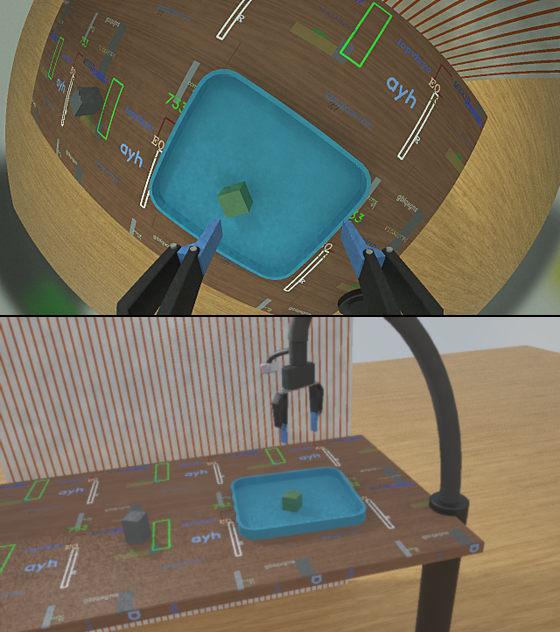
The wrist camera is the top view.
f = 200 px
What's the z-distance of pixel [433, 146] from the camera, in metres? 0.290
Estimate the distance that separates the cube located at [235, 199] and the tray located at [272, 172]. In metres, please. 0.070
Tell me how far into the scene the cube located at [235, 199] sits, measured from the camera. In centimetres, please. 28.2
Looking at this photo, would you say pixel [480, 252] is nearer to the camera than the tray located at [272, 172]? no
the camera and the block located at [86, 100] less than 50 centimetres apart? yes
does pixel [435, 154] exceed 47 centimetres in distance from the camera no
